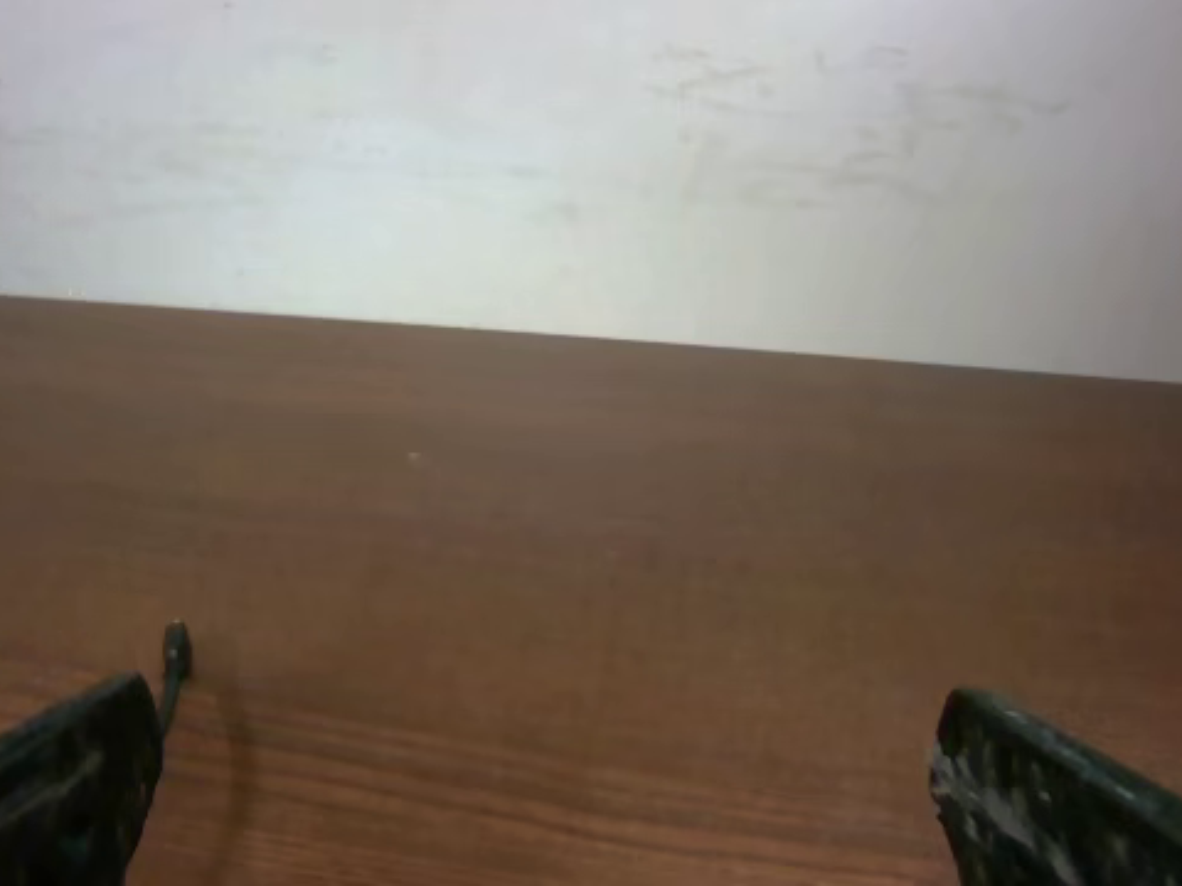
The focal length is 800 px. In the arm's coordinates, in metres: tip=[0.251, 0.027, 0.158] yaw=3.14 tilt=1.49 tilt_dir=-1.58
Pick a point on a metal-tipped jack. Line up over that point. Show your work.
Metal-tipped jack: at (178, 641)
Going straight down, the gripper lands: below the picture
Offset right in the picture ~ -0.157 m
Offset up in the picture ~ 0.186 m
Picture right, in the arm's axes = (cos(yaw), sin(yaw)) = (cos(3.14), sin(3.14)) = (-1.000, 0.002)
Picture up, in the arm's axes = (-sin(yaw), cos(yaw)) = (-0.002, -1.000)
Move = offset right * picture right + offset up * picture up = -0.157 * (-1.000, 0.002) + 0.186 * (-0.002, -1.000) = (0.157, -0.186) m
Target = tip + move = (0.251, 0.027) + (0.157, -0.186) = (0.408, -0.159) m
Length of the move = sqrt(0.157**2 + (-0.186)**2) = 0.243 m
Lined up to begin with (within 0.02 m)? 0.243 >= 0.02, so no
